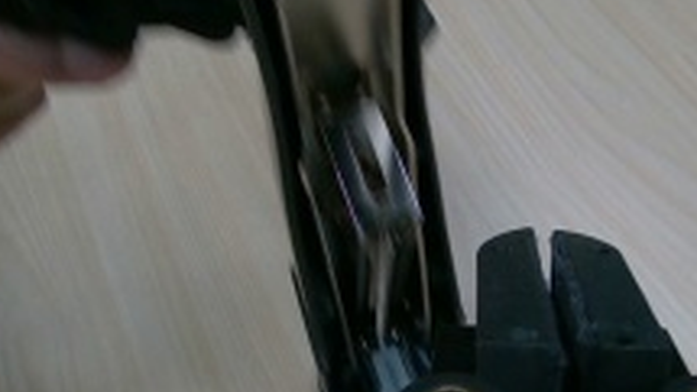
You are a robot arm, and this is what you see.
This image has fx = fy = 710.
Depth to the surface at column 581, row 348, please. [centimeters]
The surface at column 581, row 348 sits about 7.5 cm away.
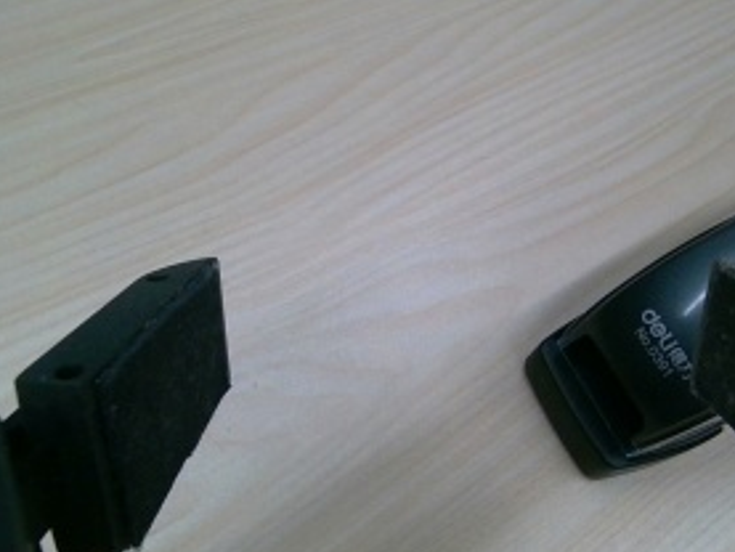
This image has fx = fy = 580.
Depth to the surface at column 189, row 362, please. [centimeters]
The surface at column 189, row 362 sits about 9.0 cm away.
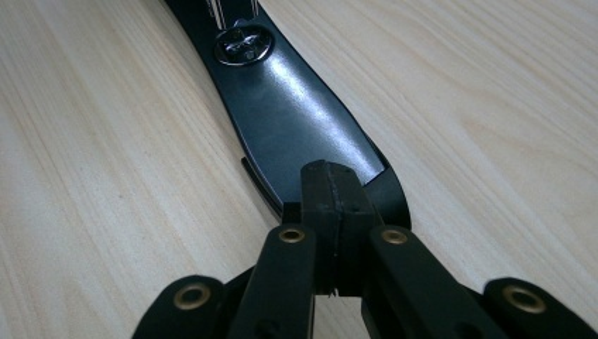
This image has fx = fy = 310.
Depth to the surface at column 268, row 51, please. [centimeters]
The surface at column 268, row 51 sits about 14.0 cm away.
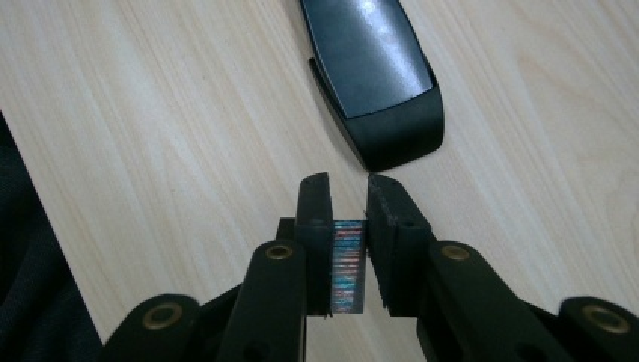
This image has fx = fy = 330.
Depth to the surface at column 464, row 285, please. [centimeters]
The surface at column 464, row 285 sits about 6.1 cm away.
